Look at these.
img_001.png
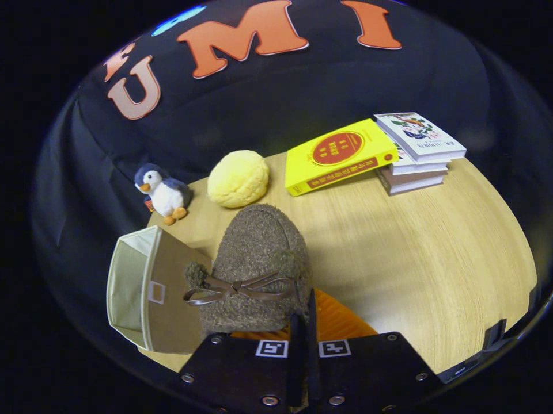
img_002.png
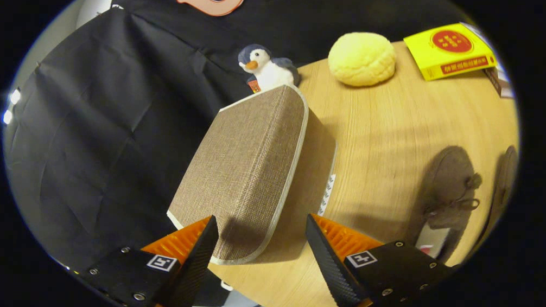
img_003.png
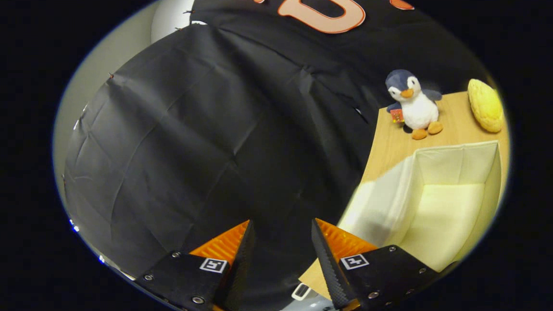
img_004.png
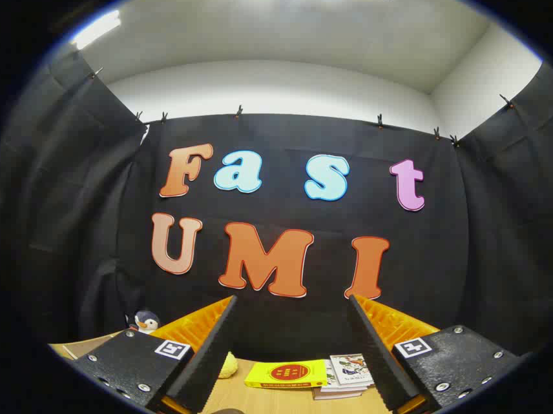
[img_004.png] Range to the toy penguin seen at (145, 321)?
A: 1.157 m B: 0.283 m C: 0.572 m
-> C
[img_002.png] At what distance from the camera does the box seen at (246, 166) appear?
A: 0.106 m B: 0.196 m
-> B
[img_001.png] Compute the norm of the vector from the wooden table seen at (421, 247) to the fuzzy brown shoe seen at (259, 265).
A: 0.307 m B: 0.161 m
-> A
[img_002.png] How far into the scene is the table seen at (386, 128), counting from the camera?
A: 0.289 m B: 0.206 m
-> A
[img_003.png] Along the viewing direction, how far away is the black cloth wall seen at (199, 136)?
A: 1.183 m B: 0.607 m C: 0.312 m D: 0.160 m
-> B
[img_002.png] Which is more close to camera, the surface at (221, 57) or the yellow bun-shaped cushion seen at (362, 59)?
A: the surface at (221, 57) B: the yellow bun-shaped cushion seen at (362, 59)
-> B
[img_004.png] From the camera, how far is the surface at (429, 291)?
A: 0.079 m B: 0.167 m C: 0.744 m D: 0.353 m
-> C
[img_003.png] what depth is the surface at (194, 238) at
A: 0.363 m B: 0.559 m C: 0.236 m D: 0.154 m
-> B
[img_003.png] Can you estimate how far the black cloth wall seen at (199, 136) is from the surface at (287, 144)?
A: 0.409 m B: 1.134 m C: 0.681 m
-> A
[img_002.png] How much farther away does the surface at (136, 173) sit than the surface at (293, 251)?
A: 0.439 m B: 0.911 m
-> A
